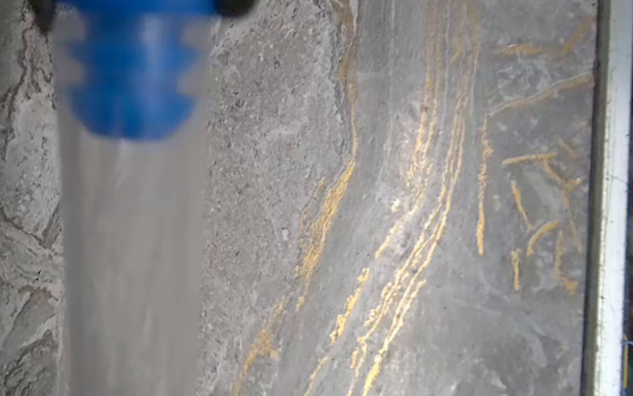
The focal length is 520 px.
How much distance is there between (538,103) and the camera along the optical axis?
250mm

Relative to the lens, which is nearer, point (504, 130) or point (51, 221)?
point (51, 221)

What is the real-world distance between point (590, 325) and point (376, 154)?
0.098m

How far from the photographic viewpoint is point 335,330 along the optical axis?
0.687 ft

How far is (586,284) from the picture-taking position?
23.8cm

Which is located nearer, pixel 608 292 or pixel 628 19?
pixel 608 292

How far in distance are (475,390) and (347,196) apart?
8.2 centimetres

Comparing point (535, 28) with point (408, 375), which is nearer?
point (408, 375)

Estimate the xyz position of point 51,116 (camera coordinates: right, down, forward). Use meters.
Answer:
(-0.108, -0.033, 0.199)

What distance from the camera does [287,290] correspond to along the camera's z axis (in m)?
0.208

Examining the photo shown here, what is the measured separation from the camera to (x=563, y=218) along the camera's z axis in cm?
24.1

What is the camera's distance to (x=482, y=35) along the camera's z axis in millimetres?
251

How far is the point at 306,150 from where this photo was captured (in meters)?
0.222

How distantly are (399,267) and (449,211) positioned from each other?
0.029 m

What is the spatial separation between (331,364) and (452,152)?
9.2cm

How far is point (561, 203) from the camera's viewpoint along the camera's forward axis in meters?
0.243

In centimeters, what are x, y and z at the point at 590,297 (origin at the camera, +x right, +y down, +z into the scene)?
(9.6, 3.7, 23.7)

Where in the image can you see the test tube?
(129,318)
